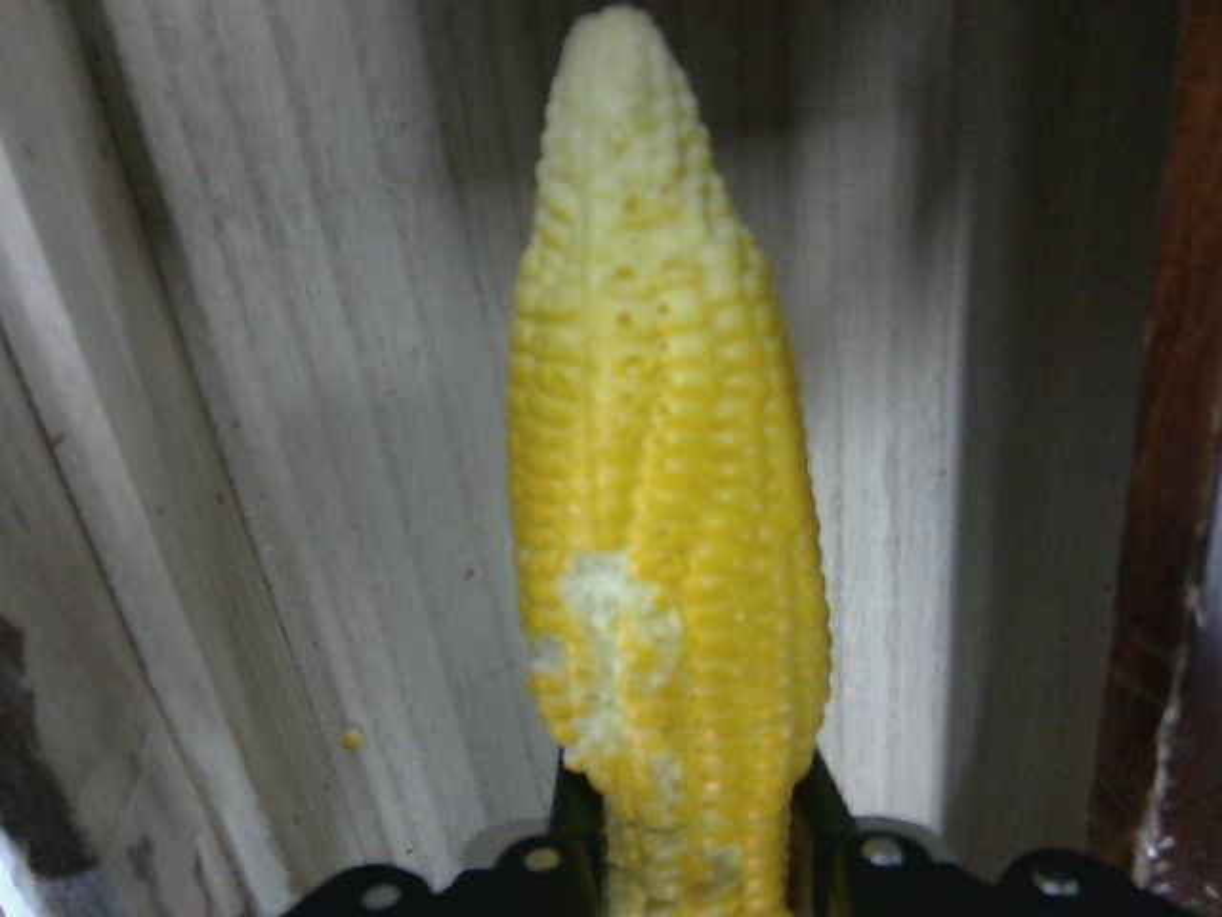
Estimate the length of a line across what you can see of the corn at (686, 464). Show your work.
Real size ≈ 4.1 cm
Edges: (509, 479), (806, 455)
Size in pixels = √((806 − 509)² + (479 − 455)²) = 298 px
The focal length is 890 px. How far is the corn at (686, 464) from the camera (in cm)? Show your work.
Distance from the camera = focal length × real size ÷ size in pixels = 890 × 4.1 ÷ 298 = 12.2 cm
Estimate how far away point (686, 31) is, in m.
0.171
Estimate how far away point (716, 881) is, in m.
0.131
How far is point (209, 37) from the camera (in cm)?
16.0
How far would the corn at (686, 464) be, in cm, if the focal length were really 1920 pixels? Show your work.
Distance from the camera = focal length × real size ÷ size in pixels = 1920 × 4.1 ÷ 298 = 26.4 cm
